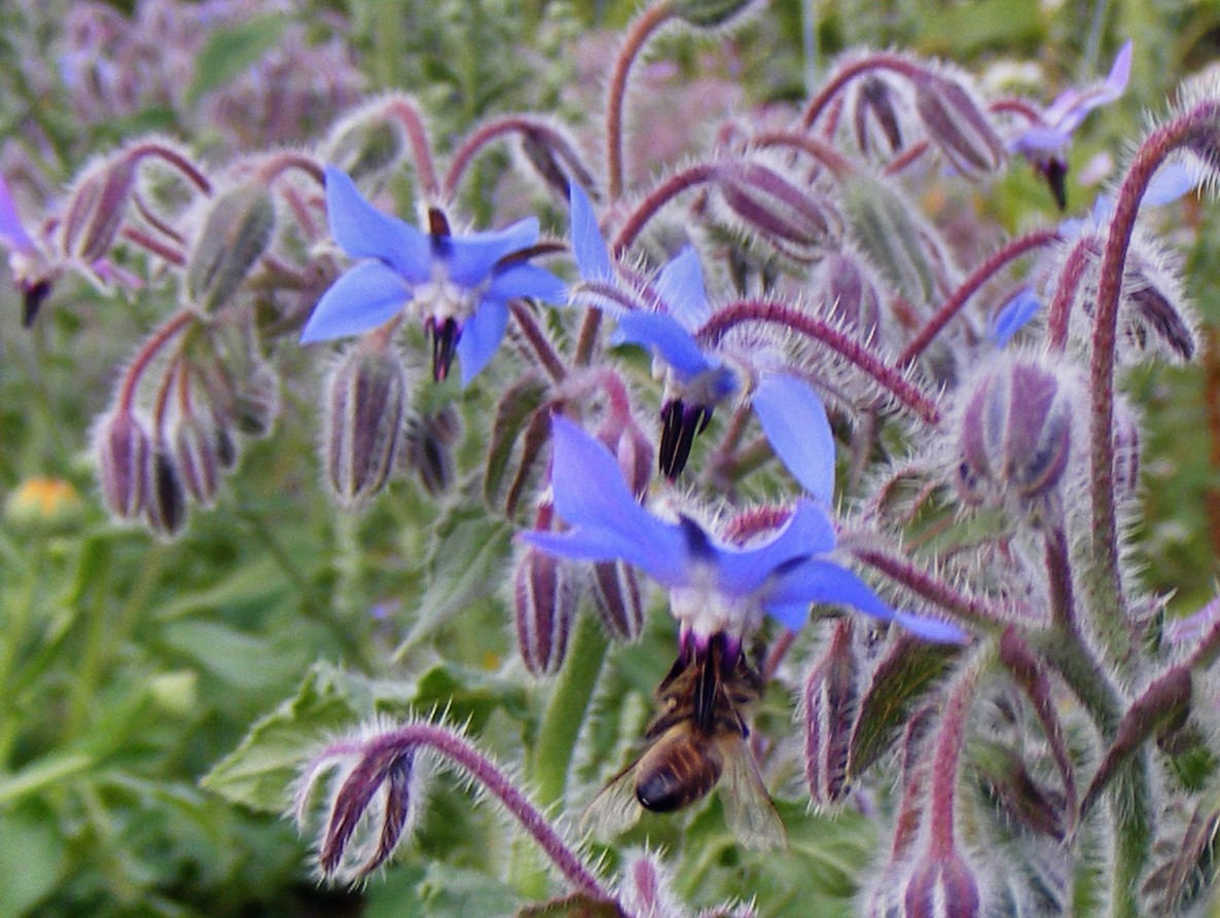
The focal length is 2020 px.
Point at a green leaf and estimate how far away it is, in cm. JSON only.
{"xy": [287, 740], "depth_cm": 16.6}
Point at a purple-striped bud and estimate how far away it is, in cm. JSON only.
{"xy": [830, 715], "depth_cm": 12.9}
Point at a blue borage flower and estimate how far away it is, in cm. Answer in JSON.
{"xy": [702, 558], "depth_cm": 11.6}
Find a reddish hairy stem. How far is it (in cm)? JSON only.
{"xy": [830, 341], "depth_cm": 13.0}
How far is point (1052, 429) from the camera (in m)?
0.118
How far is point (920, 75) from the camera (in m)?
0.181
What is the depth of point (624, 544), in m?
0.113
